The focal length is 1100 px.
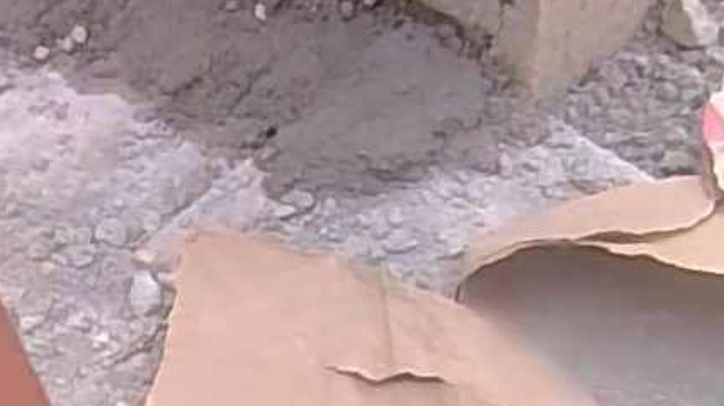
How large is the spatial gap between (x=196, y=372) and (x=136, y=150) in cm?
16.3

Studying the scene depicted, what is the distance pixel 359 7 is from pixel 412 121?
11.3 cm

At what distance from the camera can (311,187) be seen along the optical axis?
1.884 feet

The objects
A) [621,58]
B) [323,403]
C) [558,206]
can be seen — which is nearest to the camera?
[323,403]

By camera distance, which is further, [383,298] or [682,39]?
[682,39]

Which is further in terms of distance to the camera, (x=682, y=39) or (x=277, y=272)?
(x=682, y=39)

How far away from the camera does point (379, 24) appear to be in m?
0.650

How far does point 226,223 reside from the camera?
565 mm

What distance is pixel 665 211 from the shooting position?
1.771 ft

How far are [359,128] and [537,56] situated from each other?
10.3cm

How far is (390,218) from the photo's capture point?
22.11 inches

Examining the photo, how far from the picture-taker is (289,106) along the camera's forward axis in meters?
0.619

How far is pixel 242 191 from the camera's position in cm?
58.0

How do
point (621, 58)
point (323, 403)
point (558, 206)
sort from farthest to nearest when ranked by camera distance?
point (621, 58)
point (558, 206)
point (323, 403)

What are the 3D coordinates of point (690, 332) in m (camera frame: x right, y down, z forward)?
(0.150, 0.059, 0.504)

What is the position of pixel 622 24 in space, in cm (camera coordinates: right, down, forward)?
(15.2, -10.4, 63.3)

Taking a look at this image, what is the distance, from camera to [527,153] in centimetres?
57.5

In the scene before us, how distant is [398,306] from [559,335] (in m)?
0.075

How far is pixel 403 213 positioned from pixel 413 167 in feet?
0.087

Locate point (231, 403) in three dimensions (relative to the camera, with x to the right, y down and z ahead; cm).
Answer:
(-5.8, 8.9, 49.4)

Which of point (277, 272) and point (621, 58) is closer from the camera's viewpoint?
point (277, 272)

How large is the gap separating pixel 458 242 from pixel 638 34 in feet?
0.630

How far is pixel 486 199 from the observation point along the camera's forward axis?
22.26 inches
